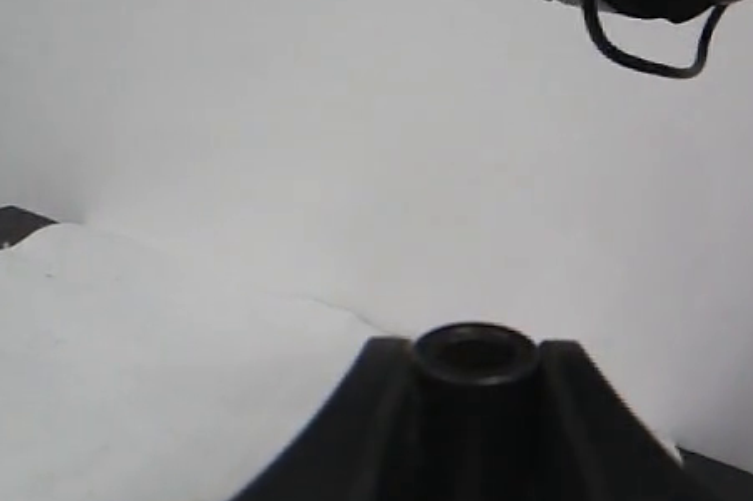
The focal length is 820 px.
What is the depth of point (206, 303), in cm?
72.2
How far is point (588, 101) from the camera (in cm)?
68.5
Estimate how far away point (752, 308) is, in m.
0.702
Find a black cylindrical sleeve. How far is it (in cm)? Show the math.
Position in the image: (471, 486)
Opposite edges: (414, 461), (533, 463)
Apparent span = √((533 - 414)² + (463 - 461)²) = 119 px
Actual span ≈ 1.5 cm
Distance from the camera = focal length · actual span / apparent span = 820 · 1.5 / 119 = 10.3 cm
